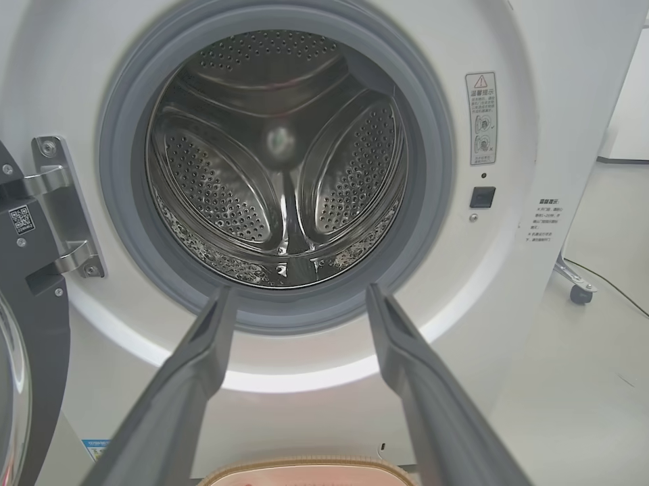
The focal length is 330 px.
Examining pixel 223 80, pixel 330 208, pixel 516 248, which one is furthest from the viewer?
pixel 330 208

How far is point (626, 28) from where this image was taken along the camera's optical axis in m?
0.257

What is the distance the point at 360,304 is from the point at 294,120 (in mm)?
331

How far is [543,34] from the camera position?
0.825 ft

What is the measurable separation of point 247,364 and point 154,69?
1.035ft

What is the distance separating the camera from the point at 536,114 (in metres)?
0.279

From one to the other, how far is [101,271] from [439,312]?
35.5 cm

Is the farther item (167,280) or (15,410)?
(167,280)

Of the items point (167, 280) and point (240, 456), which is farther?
point (240, 456)

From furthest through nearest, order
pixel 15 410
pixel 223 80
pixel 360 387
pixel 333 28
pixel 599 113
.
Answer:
pixel 223 80 → pixel 360 387 → pixel 599 113 → pixel 333 28 → pixel 15 410

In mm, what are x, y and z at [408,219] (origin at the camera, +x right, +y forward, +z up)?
(84, 342, 23)

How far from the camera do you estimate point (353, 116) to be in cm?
57.1

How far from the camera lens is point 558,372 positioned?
0.746 m

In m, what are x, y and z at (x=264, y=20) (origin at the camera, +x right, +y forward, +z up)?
(-0.044, 0.236, 0.164)

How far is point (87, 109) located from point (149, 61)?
65 millimetres

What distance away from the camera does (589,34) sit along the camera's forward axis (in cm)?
25.6

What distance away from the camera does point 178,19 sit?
0.750ft

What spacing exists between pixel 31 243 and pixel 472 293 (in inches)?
15.88

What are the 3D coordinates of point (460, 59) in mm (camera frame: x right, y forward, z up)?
(107, 267, 145)

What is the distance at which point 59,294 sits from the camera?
254 millimetres

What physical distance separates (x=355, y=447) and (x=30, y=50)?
548 millimetres

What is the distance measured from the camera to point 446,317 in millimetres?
376

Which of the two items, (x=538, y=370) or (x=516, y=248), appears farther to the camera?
(x=538, y=370)
